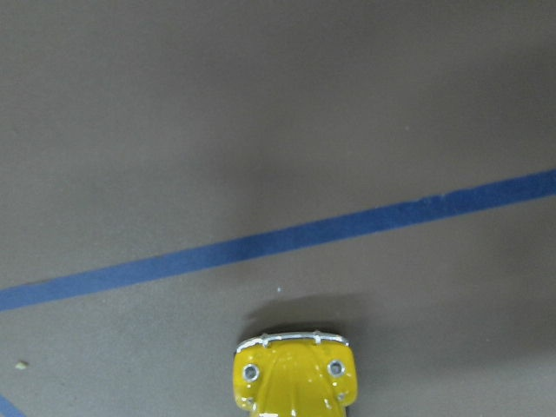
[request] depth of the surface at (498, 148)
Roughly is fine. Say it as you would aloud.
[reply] Twelve centimetres
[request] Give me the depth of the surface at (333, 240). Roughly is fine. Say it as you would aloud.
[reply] Fourteen centimetres
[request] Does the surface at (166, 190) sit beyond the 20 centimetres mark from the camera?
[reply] No
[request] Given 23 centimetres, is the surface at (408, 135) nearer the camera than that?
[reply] Yes
